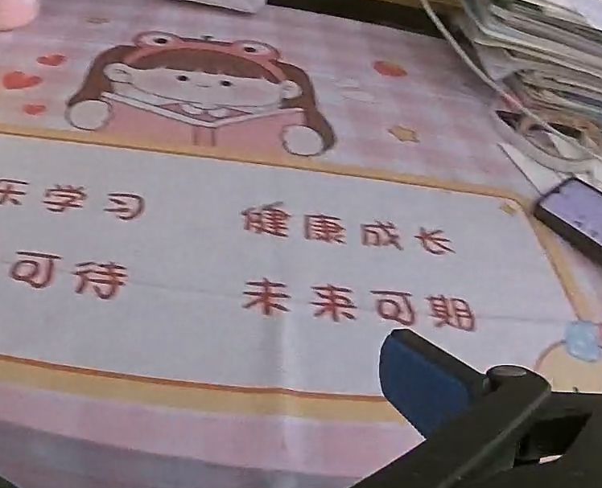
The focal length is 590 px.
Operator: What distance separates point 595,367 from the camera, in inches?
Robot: 13.0 inches
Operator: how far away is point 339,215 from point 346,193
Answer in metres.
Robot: 0.028 metres
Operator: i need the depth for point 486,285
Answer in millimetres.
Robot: 367 millimetres
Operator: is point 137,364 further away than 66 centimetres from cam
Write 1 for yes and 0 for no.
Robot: 0
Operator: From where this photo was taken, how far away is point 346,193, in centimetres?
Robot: 41.2 centimetres
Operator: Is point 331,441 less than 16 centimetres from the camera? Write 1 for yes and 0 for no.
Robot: 0
